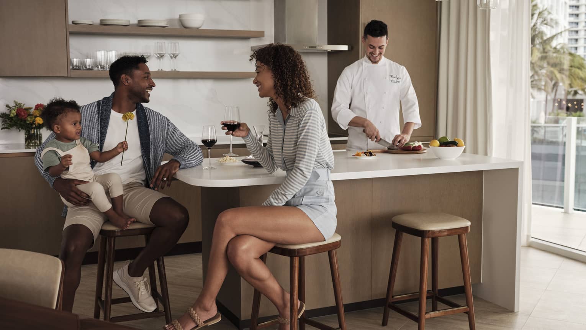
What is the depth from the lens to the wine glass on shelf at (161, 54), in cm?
458.2
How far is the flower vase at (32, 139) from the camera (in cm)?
410.5
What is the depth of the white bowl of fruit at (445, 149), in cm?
310.2
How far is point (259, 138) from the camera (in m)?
2.836
